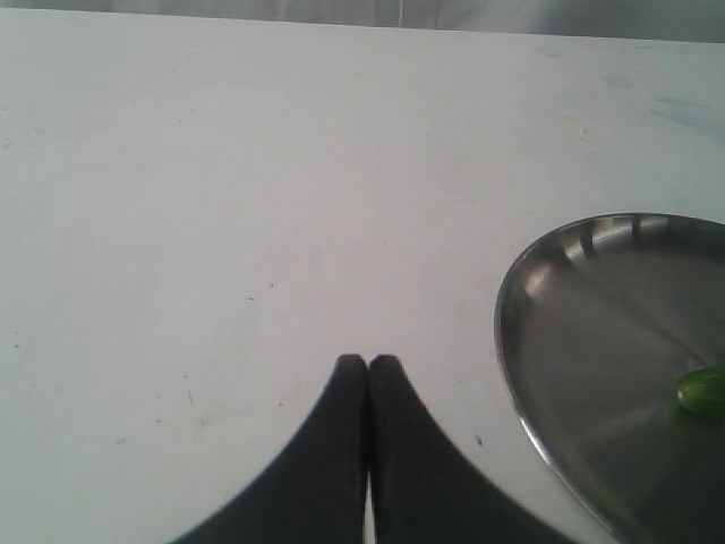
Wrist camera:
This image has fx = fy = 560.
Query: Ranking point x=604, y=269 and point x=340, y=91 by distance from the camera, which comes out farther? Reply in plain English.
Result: Between point x=604, y=269 and point x=340, y=91, the greater distance from the camera belongs to point x=340, y=91.
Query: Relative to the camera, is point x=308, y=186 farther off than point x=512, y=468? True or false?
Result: true
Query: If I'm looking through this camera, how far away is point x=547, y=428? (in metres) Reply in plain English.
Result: Looking through the camera, point x=547, y=428 is about 0.265 m away.
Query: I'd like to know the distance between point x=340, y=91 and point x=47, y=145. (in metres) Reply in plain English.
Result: In the real scene, point x=340, y=91 and point x=47, y=145 are separated by 0.257 m, point to point.
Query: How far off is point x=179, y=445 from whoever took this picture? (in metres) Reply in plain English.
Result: The camera's distance to point x=179, y=445 comes out to 0.247 m.
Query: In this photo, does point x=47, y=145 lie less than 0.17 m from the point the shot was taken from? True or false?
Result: false
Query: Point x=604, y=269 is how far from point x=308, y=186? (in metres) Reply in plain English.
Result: The Euclidean distance from point x=308, y=186 to point x=604, y=269 measures 0.208 m.
